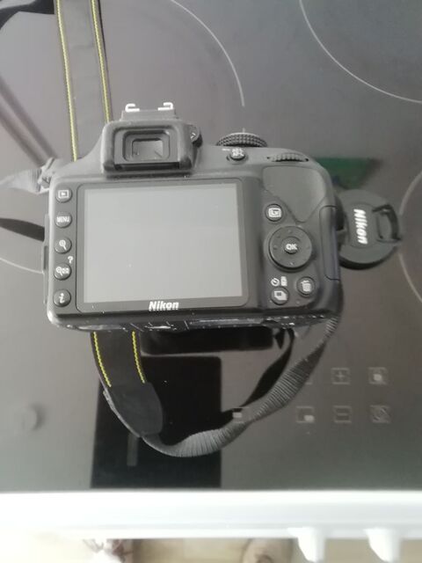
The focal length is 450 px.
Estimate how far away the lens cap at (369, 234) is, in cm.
30.7
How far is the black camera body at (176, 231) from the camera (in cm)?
23.7
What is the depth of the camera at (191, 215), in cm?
23.7
